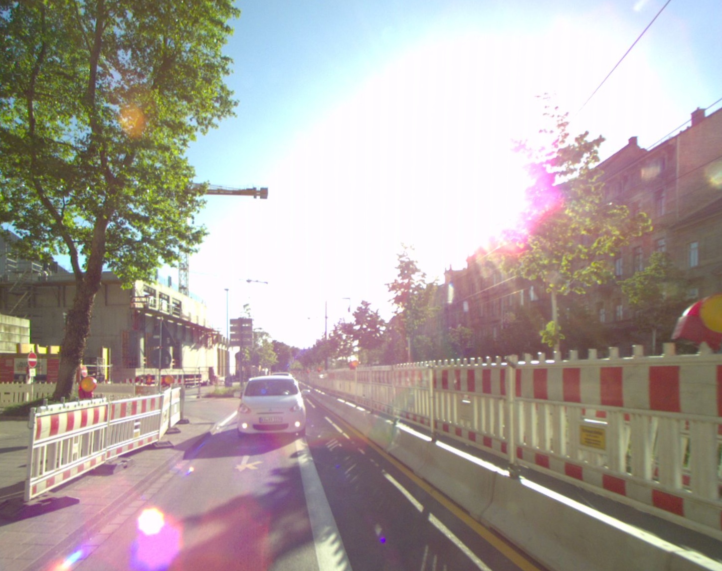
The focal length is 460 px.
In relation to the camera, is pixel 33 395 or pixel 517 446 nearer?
pixel 517 446

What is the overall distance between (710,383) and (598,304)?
2255 cm

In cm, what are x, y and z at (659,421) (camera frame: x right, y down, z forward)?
(165, 79, 284)

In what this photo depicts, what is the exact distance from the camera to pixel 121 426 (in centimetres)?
653

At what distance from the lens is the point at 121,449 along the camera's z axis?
6.57m

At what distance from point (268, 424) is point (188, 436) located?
90.1 inches

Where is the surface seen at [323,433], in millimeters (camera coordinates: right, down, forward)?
(-1052, 3857, 11523)

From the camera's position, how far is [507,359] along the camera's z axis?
64678mm

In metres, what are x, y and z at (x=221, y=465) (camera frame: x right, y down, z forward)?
(-2.53, 3.21, 7.51)

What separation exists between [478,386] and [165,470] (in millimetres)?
5083

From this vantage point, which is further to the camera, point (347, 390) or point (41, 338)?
point (41, 338)

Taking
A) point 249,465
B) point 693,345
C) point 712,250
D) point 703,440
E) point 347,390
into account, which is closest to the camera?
point 703,440

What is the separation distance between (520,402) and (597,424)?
815 millimetres

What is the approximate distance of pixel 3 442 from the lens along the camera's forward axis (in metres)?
8.37

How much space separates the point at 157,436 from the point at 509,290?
61953 millimetres

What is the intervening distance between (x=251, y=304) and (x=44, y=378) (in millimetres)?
22741

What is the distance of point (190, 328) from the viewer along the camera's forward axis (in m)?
55.3

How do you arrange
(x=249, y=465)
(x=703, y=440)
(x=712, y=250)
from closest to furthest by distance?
(x=703, y=440)
(x=249, y=465)
(x=712, y=250)

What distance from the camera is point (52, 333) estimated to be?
128 ft

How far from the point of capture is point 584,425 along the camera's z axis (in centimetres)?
345

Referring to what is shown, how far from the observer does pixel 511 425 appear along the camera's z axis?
13.9 feet

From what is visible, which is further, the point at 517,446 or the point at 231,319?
the point at 231,319

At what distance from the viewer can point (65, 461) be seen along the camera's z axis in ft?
15.6
